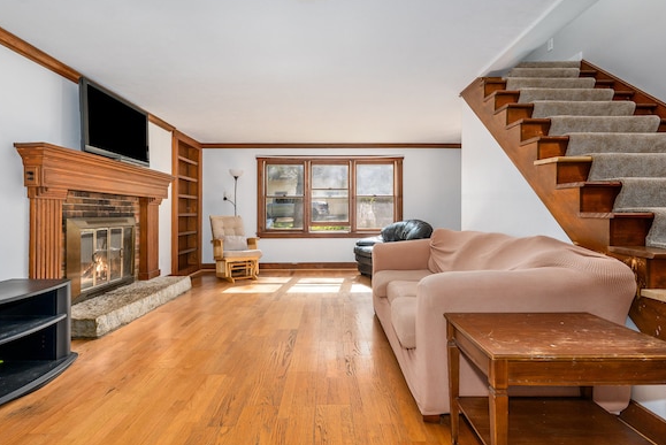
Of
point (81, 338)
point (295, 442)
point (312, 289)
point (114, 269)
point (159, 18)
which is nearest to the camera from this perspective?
point (295, 442)

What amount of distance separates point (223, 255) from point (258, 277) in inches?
26.7

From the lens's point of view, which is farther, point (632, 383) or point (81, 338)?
point (81, 338)

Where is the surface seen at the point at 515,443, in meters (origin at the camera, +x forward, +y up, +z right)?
(1.28, -0.74, 0.61)

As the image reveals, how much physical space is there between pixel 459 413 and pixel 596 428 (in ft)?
1.80

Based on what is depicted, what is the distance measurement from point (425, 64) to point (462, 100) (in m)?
1.05

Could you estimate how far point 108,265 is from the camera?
13.3ft

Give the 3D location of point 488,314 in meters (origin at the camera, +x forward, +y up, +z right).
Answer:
(1.53, -0.37, 0.62)

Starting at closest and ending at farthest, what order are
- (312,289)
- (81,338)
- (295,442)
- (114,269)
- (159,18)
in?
(295,442), (159,18), (81,338), (114,269), (312,289)

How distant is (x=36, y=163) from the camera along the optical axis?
2810 millimetres

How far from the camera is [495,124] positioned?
10.3 ft

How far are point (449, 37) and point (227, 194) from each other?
16.0 ft

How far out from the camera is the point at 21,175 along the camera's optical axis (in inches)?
112

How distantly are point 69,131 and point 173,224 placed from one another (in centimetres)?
231

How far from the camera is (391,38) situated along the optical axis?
268cm

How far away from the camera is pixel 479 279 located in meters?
1.62

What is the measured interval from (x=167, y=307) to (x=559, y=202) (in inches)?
144

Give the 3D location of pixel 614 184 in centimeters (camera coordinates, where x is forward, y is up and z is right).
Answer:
(195, 20, 145)

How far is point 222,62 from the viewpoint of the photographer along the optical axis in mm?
3097

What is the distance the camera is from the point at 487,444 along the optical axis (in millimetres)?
1294

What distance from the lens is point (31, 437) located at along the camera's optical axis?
169cm

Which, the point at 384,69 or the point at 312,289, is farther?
the point at 312,289

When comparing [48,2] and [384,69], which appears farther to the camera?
[384,69]
